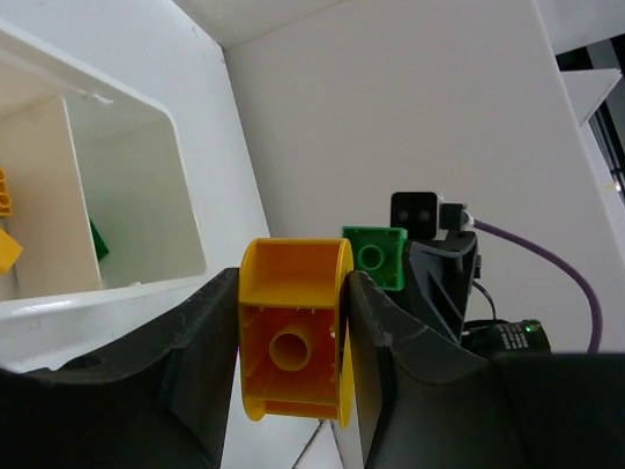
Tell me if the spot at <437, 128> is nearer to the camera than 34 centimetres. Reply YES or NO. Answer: NO.
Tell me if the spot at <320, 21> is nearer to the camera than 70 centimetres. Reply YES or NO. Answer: NO.
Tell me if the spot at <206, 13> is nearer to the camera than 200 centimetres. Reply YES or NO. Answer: YES.
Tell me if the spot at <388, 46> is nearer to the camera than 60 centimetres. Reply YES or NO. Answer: NO.
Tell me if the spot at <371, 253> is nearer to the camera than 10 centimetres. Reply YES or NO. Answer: NO.
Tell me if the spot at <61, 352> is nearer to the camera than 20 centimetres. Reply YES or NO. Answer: NO.
